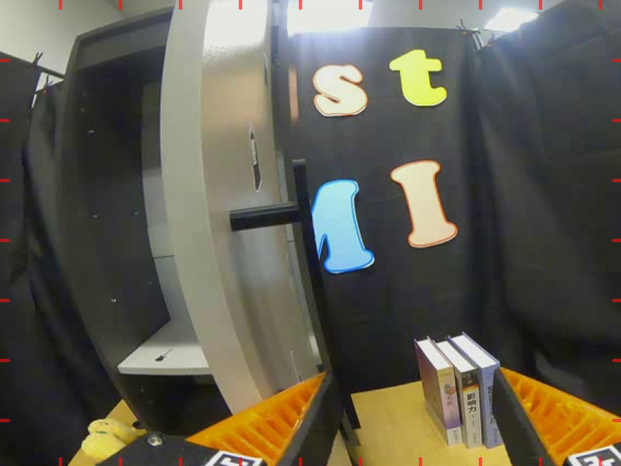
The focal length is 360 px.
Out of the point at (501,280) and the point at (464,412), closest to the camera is the point at (464,412).
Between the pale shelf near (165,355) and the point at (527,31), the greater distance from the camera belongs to the point at (527,31).
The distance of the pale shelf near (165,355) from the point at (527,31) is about 1336mm.
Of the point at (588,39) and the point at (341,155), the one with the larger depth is the point at (341,155).
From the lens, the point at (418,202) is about 1053mm away.
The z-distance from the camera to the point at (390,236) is 1051mm.
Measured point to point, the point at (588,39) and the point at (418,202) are 760mm apart.
